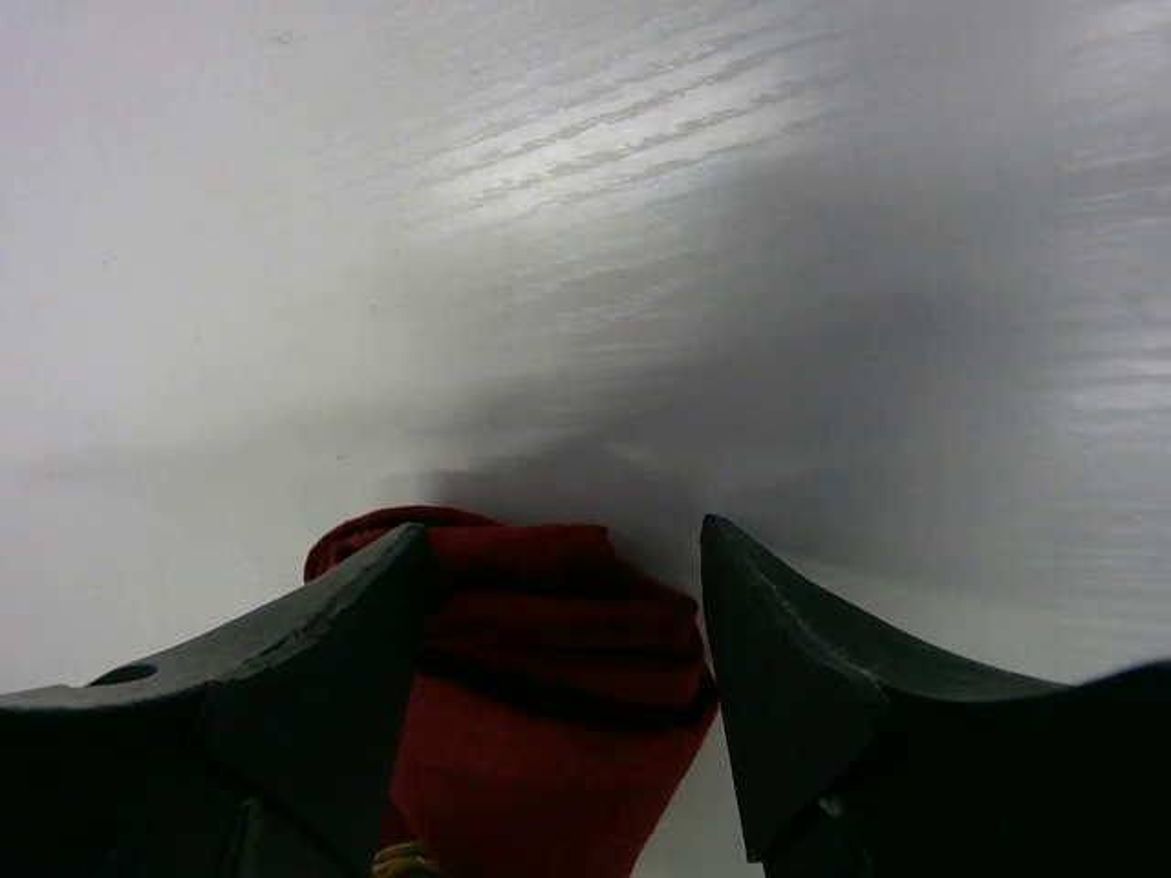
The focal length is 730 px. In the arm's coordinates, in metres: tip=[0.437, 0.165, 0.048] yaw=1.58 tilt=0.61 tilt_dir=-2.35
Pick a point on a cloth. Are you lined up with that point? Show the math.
Cloth: pixel (562, 705)
Spot straight below the gripper: (602, 495)
Gap right in the picture: about 0.002 m
Gap up in the picture: about -0.041 m
Picture right, in the arm's axes = (cos(yaw), sin(yaw)) = (cos(1.58), sin(1.58)) = (-0.009, 1.000)
Picture up, in the arm's axes = (-sin(yaw), cos(yaw)) = (-1.000, -0.009)
Move = gap right * picture right + gap up * picture up = 0.002 * (-0.009, 1.000) + (-0.041) * (-1.000, -0.009) = (0.041, 0.002) m
New position = tip + move = (0.437, 0.165) + (0.041, 0.002) = (0.478, 0.167) m
Length of the move = sqrt(0.041^2 + 0.002^2) = 0.041 m
Lined up (within 0.02 m)? 0.041 >= 0.02, so no
